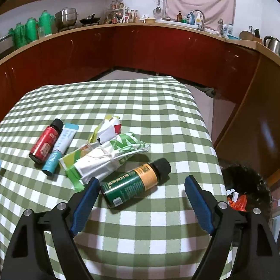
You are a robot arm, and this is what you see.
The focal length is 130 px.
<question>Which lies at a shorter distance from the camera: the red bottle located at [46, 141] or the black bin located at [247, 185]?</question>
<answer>red bottle</answer>
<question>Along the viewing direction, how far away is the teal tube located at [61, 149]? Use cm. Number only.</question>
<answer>14.5</answer>
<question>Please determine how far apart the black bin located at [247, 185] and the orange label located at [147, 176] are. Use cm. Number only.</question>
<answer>36.7</answer>
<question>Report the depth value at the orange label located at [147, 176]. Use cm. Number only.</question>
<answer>11.6</answer>
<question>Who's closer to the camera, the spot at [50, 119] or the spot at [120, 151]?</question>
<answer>spot at [120, 151]</answer>
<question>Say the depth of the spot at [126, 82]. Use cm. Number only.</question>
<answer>28.6</answer>
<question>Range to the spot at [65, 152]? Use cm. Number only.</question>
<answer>15.4</answer>
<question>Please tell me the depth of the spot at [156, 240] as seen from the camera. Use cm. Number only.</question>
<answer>9.3</answer>
